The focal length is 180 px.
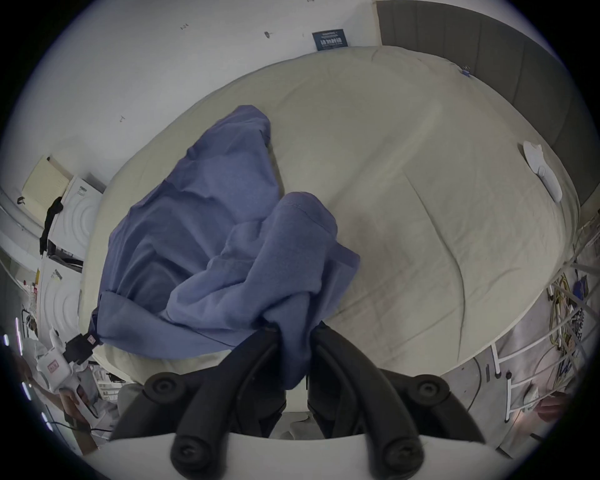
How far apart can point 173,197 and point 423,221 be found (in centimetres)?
38.4

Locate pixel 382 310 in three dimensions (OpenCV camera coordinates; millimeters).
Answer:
(72, 62, 137)

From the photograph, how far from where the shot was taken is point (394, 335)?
126mm

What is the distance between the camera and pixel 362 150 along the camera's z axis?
204mm

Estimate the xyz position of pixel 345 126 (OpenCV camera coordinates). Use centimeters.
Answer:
(6.9, -17.4, 22.9)

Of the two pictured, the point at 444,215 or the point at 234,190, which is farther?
the point at 234,190

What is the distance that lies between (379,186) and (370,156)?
0.05 meters

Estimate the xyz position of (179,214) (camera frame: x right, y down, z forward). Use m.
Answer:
(-0.197, -0.043, 0.247)

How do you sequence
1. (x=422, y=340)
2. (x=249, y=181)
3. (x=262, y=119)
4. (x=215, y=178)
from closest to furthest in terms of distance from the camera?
(x=422, y=340) → (x=249, y=181) → (x=215, y=178) → (x=262, y=119)

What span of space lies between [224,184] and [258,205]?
7.7cm

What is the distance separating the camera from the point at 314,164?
215 millimetres

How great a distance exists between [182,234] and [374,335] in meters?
0.28

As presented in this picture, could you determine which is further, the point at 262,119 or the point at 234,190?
the point at 262,119

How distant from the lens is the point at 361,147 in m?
0.21

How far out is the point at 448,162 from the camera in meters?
0.16

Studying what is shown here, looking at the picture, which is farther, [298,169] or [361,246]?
[298,169]

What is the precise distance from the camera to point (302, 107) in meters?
0.28

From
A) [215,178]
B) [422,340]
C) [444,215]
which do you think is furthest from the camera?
[215,178]

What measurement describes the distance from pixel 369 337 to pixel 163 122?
1.33 meters

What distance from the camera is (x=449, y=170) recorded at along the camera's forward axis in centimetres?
16.0

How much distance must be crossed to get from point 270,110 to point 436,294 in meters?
0.42

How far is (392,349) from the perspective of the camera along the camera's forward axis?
0.401ft

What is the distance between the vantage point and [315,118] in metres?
0.26
